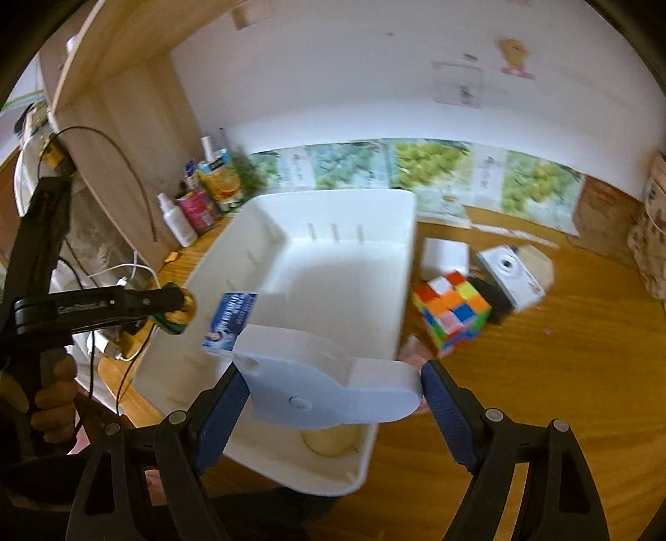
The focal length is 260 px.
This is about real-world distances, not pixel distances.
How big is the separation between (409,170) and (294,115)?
0.24 meters

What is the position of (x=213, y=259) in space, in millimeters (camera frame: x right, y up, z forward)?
(-159, 44, 302)

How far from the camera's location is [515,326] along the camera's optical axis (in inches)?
9.42

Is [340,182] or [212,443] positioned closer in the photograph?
[212,443]

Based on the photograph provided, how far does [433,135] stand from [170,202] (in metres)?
0.51

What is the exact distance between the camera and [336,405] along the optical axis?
101 mm

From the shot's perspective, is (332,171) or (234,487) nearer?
(234,487)

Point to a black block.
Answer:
(495,301)

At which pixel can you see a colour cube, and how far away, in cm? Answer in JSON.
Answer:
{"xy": [451, 312], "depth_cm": 21.2}

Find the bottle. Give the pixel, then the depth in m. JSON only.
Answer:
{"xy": [177, 316], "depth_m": 0.183}

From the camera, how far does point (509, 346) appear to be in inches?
8.97

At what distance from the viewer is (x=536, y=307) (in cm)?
24.4

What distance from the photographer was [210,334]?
27.8cm

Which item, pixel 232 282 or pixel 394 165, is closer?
pixel 232 282

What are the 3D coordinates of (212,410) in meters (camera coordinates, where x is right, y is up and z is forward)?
(-0.042, -0.039, 0.073)

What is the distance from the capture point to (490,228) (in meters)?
0.34

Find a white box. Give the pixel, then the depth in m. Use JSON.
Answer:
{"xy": [443, 255], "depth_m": 0.286}

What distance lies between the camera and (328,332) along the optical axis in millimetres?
290

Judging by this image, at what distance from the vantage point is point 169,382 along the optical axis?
0.24 metres

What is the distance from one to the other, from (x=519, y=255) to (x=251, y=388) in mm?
332

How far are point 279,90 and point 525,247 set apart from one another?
1.557 feet
